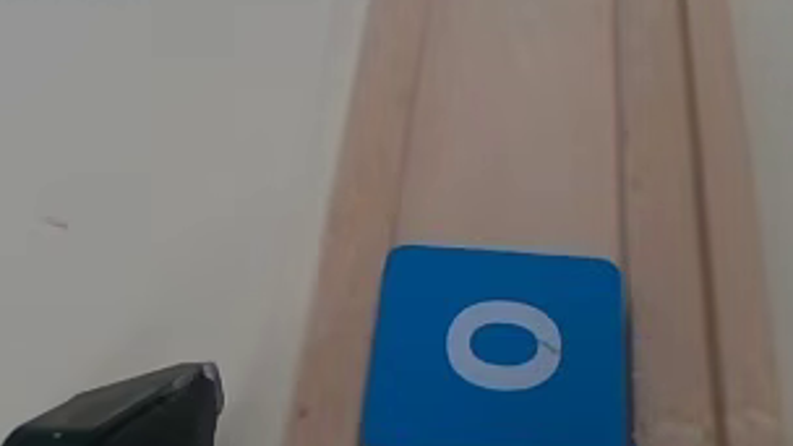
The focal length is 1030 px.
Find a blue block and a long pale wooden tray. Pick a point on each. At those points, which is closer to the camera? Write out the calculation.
Blue block: at (499, 348), depth ~ 13.0 cm
Long pale wooden tray: at (546, 103), depth ~ 17.5 cm
Compare the depths: 13.0 < 17.5
Answer: blue block
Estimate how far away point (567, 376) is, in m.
0.13
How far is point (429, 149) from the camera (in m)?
0.17
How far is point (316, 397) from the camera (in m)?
0.14
